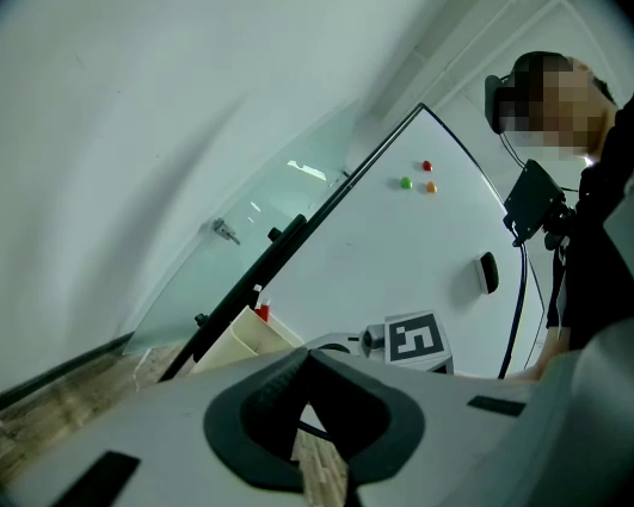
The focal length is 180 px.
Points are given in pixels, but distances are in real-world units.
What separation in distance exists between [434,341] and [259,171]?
105.2 centimetres

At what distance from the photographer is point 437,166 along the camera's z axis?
1.301 feet

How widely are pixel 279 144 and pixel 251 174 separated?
0.755 ft

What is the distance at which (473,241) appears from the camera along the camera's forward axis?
39.4 centimetres

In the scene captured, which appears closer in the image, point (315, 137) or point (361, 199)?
point (361, 199)

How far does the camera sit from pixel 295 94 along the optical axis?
630 mm

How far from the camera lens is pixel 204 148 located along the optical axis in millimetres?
472

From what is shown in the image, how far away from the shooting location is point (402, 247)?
0.352 metres

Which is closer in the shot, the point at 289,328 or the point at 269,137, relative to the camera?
the point at 289,328

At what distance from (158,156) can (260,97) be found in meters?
0.392

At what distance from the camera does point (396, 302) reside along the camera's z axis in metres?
0.339

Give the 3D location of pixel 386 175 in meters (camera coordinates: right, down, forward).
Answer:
(0.151, -0.168, 0.364)

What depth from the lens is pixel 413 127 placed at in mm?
403

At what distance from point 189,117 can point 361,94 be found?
55.76 inches

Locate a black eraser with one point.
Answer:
[487,272]

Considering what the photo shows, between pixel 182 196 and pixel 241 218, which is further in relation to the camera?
pixel 241 218

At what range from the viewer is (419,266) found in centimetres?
35.5

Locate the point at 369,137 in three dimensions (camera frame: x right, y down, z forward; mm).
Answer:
(583, -1266, 1758)
